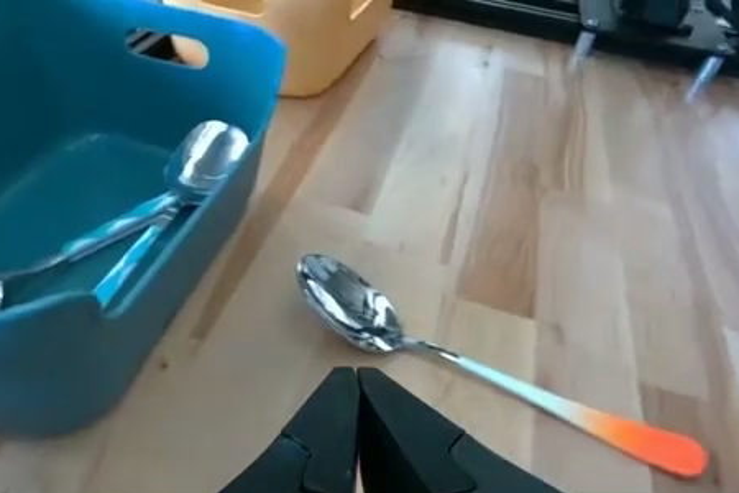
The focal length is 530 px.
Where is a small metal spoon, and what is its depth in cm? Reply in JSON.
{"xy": [352, 306], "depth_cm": 21.7}
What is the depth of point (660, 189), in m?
0.33
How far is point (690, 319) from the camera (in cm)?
25.4
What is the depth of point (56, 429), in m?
0.18
